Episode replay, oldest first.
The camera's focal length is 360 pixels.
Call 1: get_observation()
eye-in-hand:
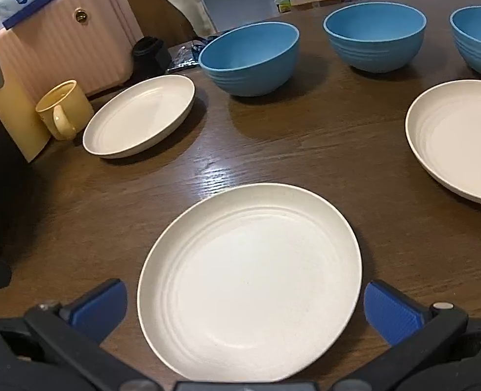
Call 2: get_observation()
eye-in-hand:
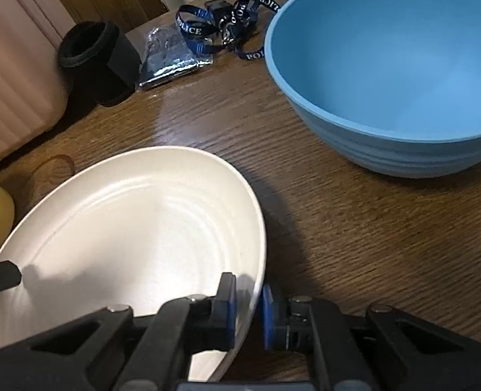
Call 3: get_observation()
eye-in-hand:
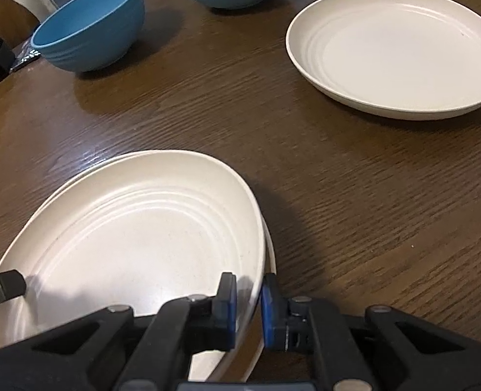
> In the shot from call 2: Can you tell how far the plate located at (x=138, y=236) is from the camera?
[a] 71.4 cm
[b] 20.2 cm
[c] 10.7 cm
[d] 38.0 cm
[b] 20.2 cm
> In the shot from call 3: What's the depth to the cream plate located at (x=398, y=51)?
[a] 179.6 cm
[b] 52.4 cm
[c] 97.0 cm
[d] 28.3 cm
[d] 28.3 cm
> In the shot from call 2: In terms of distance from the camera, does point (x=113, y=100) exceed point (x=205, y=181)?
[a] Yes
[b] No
[a] Yes
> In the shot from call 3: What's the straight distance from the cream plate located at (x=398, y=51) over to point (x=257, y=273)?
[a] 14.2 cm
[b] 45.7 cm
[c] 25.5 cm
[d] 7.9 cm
[c] 25.5 cm
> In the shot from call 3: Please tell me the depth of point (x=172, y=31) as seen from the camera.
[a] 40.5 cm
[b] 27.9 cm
[a] 40.5 cm
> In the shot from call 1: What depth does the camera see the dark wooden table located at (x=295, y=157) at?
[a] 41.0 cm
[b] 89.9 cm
[a] 41.0 cm
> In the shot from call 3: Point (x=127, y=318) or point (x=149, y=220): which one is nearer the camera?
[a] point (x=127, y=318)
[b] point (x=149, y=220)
[a] point (x=127, y=318)
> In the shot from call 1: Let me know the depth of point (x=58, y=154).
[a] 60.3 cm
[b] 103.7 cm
[a] 60.3 cm
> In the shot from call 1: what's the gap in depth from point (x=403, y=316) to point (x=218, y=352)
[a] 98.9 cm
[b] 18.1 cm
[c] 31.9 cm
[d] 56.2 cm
[b] 18.1 cm
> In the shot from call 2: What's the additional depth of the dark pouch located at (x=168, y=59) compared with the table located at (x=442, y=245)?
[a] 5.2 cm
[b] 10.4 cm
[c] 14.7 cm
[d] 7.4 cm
[c] 14.7 cm
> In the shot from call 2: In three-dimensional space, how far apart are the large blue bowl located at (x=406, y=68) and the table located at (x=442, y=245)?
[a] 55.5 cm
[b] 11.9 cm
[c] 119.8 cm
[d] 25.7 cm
[b] 11.9 cm
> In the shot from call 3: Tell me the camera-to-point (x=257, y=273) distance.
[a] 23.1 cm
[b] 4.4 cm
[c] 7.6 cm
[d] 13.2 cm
[d] 13.2 cm
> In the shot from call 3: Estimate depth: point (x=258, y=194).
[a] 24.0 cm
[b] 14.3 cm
[a] 24.0 cm
